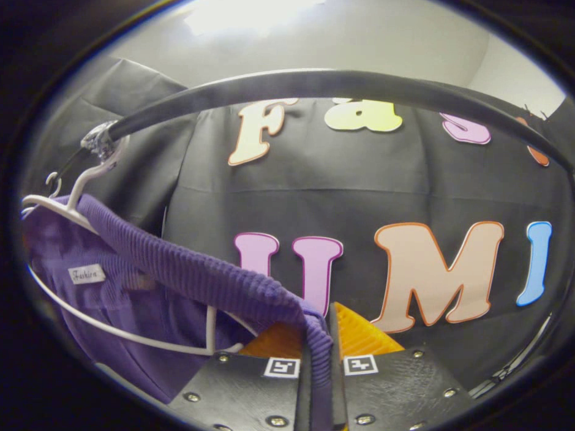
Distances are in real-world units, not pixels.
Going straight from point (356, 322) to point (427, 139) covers 0.588 m.
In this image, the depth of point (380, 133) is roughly 0.481 m.
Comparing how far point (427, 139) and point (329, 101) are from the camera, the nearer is point (427, 139).
